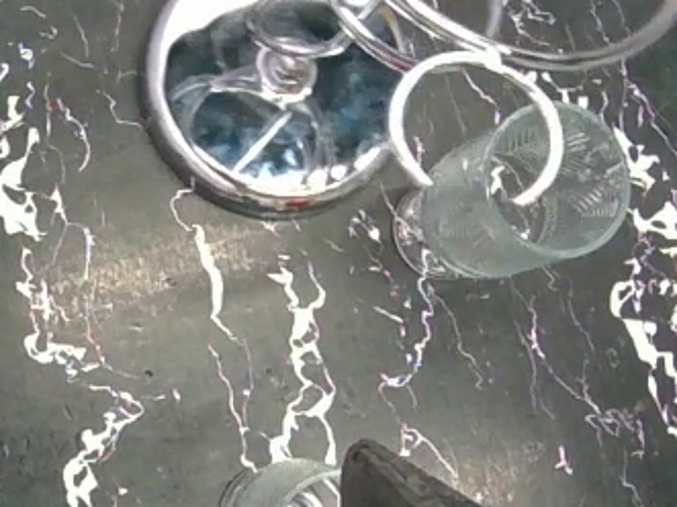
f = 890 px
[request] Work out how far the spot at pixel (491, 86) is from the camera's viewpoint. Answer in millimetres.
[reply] 538 millimetres
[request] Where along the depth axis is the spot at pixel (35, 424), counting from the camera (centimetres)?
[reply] 42.5 centimetres
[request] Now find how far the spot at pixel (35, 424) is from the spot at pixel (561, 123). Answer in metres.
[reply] 0.282 metres
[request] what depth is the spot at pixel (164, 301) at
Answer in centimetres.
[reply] 45.7 centimetres
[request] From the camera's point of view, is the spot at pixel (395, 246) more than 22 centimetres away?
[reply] yes
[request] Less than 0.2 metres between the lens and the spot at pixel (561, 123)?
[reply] no
